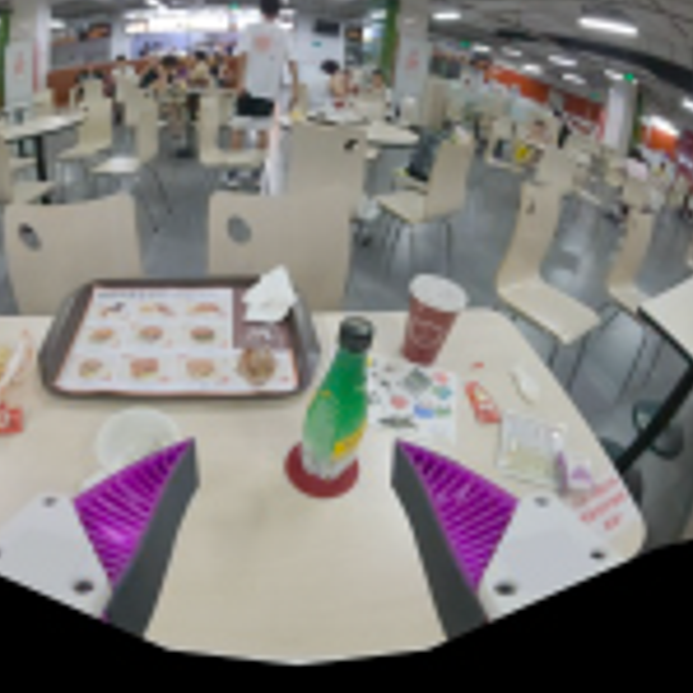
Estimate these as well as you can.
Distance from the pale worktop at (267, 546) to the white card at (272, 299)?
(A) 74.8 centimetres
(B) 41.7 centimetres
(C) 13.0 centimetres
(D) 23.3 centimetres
B
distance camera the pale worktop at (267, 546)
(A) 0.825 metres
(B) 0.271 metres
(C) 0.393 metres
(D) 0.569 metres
C
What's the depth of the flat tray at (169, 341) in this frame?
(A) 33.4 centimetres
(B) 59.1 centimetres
B
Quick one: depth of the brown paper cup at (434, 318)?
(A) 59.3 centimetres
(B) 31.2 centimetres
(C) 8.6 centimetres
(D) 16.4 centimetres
A
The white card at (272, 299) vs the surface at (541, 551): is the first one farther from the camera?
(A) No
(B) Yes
B
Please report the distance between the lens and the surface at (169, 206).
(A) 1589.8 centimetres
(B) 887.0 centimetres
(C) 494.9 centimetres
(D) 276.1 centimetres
D
